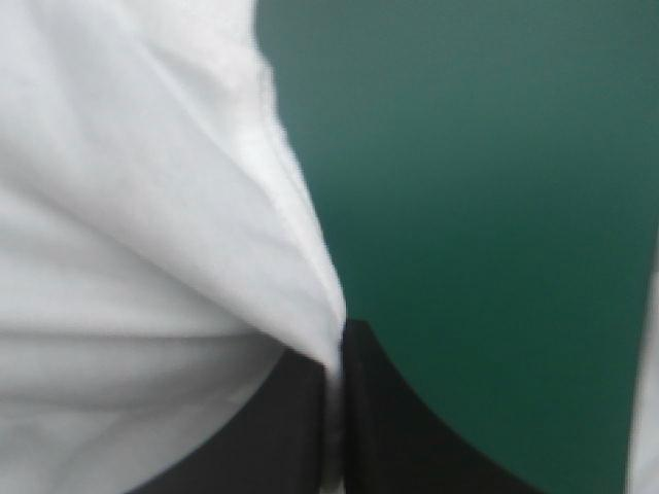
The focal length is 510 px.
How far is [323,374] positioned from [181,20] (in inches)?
3.44

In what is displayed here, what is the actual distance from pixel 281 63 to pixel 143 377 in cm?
8.6

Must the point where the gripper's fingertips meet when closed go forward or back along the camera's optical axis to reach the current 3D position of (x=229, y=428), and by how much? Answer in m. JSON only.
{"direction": "back", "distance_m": 0.048}

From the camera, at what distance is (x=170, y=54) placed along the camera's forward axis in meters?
0.12

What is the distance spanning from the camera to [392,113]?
14.7 cm

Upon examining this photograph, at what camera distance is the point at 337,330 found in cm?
11.0

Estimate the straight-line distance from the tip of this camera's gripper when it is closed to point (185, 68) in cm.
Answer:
7.8

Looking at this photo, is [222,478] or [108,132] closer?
[222,478]

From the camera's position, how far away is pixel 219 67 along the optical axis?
0.12 meters

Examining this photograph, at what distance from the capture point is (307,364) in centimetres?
9.5

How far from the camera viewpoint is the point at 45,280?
0.12 metres

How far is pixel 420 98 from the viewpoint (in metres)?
0.15

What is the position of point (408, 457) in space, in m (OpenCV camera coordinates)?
(0.011, 0.031, 0.067)

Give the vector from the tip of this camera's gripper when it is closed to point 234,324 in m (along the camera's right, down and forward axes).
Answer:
(-0.024, -0.007, 0.002)

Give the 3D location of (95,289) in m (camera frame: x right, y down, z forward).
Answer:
(-0.054, 0.016, 0.120)

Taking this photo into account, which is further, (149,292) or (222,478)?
(149,292)

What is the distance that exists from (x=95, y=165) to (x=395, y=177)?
8.1cm

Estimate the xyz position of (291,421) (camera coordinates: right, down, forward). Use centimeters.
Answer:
(-0.5, 3.0, 7.7)

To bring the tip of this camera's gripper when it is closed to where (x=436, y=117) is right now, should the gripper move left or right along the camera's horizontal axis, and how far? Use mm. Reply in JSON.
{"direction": "right", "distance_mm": 31}

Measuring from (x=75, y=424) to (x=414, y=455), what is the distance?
0.317 ft

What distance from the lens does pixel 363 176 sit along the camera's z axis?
14.8 cm

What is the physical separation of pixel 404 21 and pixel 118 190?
88 mm

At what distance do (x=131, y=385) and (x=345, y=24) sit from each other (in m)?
0.11

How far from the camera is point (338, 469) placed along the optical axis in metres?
0.10

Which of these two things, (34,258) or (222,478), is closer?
(222,478)
